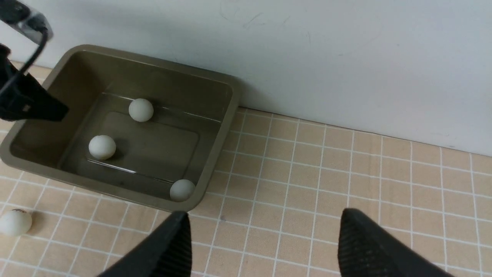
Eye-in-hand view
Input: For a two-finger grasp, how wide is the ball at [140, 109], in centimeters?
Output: ~4.0cm.
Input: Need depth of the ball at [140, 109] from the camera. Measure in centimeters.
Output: ~59.0cm.
